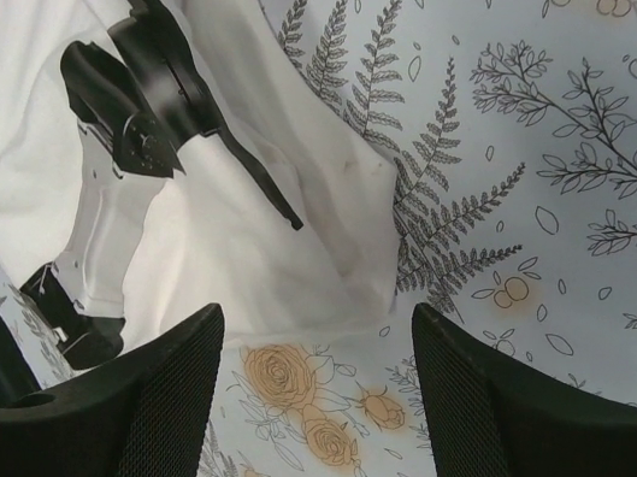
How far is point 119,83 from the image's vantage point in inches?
6.97

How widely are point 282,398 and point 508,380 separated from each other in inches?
6.80

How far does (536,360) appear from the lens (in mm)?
171

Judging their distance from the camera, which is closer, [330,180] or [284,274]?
[284,274]

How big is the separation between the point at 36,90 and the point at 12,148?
0.036m

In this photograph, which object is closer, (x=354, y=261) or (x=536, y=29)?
(x=536, y=29)

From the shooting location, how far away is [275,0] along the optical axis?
19.0cm

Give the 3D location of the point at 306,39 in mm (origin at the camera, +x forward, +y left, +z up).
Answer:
(187, 5, 78)

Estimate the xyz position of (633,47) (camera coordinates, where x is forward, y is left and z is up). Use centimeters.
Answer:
(13.7, -9.1, 5.5)

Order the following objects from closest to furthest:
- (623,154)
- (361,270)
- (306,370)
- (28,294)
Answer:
1. (623,154)
2. (361,270)
3. (306,370)
4. (28,294)

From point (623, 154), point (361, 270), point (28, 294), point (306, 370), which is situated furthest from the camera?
point (28, 294)

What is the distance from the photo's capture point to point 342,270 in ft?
0.658

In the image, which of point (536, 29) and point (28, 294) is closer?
point (536, 29)

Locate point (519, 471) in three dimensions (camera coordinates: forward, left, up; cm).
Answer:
(6.8, -3.0, -3.4)

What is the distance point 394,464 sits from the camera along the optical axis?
0.704ft

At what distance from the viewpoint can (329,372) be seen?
0.723 feet

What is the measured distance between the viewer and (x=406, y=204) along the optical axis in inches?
7.18

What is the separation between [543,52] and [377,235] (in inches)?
3.28

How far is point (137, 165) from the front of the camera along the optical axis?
0.201 meters

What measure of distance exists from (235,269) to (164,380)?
89 millimetres

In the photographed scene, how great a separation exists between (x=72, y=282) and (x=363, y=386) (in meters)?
0.160

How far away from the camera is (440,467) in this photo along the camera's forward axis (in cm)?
11.5
